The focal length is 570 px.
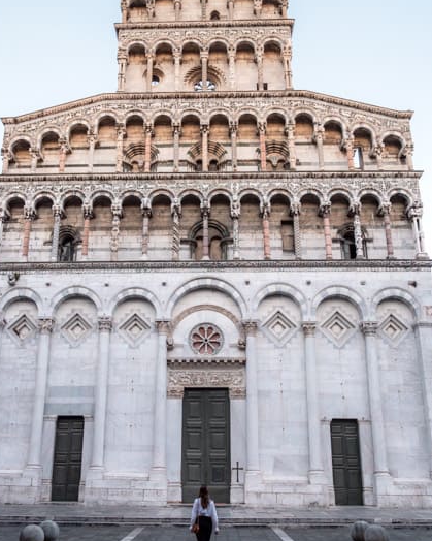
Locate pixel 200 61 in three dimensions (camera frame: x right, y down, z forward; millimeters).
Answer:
(-810, -10895, 29586)

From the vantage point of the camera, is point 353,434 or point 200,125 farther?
point 200,125

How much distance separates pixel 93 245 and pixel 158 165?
16.5ft

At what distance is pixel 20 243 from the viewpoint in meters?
26.2

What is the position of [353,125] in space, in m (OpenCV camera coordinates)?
(6.50, -6.87, 27.10)

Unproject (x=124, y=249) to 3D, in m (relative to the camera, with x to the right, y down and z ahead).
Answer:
(-4.19, -0.97, 25.90)

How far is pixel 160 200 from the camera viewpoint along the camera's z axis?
26.0m

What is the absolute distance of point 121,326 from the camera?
24275 millimetres

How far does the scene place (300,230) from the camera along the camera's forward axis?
25901 millimetres

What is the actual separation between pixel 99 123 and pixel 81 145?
136 centimetres

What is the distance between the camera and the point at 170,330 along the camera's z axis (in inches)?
947

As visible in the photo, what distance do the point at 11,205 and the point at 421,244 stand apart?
18745mm

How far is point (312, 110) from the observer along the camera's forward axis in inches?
1075

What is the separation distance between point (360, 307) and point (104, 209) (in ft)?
40.4

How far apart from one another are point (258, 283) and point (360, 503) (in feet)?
31.0

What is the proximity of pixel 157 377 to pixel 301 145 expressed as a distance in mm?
13149

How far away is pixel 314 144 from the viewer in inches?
1087

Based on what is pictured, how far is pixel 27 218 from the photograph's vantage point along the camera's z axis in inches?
1014

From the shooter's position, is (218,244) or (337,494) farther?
(218,244)

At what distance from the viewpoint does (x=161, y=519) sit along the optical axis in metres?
17.9
